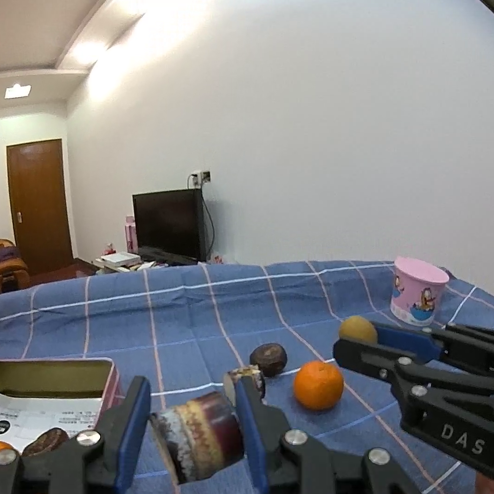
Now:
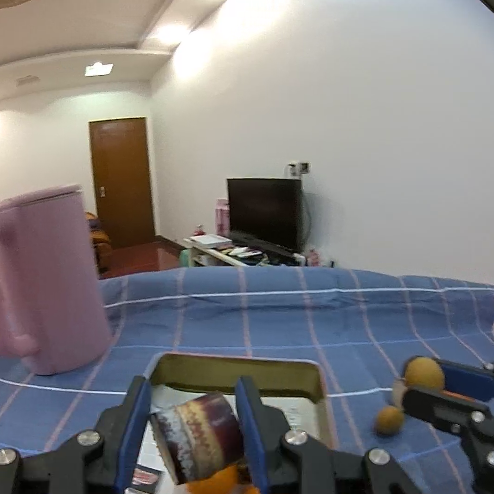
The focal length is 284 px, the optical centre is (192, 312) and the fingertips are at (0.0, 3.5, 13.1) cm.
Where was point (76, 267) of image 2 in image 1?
out of view
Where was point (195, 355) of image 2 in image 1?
[11, 360]
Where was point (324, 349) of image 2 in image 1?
[161, 348]
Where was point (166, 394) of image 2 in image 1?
out of view
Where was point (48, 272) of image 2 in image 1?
out of view
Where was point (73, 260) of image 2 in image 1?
out of view
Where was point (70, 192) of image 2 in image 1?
out of view
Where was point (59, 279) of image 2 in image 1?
out of view
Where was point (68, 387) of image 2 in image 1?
out of view
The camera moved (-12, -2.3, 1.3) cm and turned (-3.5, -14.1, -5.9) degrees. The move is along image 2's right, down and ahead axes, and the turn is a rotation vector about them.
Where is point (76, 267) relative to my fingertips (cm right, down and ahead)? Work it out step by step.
In image 1: out of view, so can't triangulate
Estimated depth ≈ 30.5 cm
Right of the camera ≈ -13.4 cm
Down from the camera ≈ -5.3 cm
Offset = (right, down, depth) − fingertips = (-13.4, -5.3, 30.5) − (0.0, 3.5, 13.1) = (-13.4, -8.8, 17.4) cm
Between the fingers? no
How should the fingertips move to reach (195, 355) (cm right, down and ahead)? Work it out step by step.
In image 1: (11, 360)
Lens distortion: too large to triangulate
Estimated depth ≈ 25.6 cm
Right of the camera = (x − centre x) × depth ÷ focal length = (195 − 192) × 25.6 ÷ 284 = 0.3 cm
Down from the camera = (y − centre y) × depth ÷ focal length = (355 − 312) × 25.6 ÷ 284 = 3.9 cm
Offset = (right, down, depth) − fingertips = (0.3, 3.9, 25.6) − (0.0, 3.5, 13.1) = (0.3, 0.4, 12.5) cm
Between the fingers? no
